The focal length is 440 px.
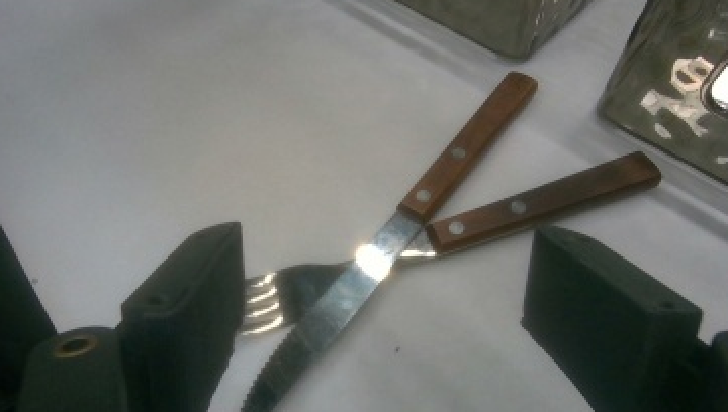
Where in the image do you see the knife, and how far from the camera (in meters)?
[464, 144], 0.199 meters

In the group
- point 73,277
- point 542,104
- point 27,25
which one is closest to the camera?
point 73,277

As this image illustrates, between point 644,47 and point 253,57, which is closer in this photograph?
point 644,47

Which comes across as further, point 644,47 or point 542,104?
point 542,104

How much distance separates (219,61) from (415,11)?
11.8 cm

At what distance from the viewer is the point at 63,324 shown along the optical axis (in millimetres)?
177

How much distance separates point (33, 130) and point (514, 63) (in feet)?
0.877

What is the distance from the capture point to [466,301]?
0.170 m

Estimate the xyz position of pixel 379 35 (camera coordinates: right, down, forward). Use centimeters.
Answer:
(0.8, -9.8, 25.7)

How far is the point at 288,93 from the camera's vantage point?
0.237m

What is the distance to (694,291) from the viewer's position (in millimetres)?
166

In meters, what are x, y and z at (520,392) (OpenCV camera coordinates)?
(0.054, 0.065, 0.152)

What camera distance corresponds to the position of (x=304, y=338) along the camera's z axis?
0.530 feet

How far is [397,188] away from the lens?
200mm

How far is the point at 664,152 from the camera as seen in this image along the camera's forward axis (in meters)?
0.198

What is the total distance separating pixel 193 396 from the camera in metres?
0.069

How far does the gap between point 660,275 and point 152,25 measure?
0.308m

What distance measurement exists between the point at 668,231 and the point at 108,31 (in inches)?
12.99
